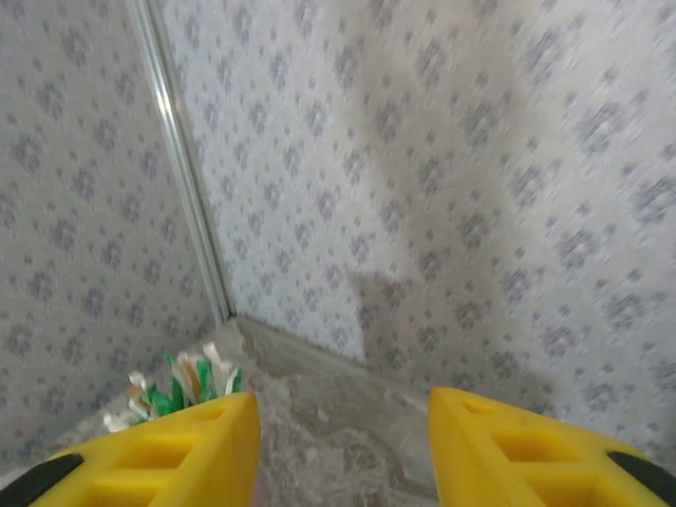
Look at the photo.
(1) Please report how much more distance separates the camera from the spot at pixel <513, 393> than from the spot at pixel <541, 300>.
Solution: 8.2 centimeters
(2) How far from the camera would you say the spot at pixel <359, 341> is?
Solution: 73.4 centimeters
(3) Say the depth of the spot at pixel <117, 192>.
Solution: 70.6 centimeters
(4) farther from camera: the spot at pixel <499, 341> or the spot at pixel <174, 264>?
Solution: The spot at pixel <174, 264>
(5) The spot at pixel <452, 448> — depth?
Solution: 7.5 centimeters
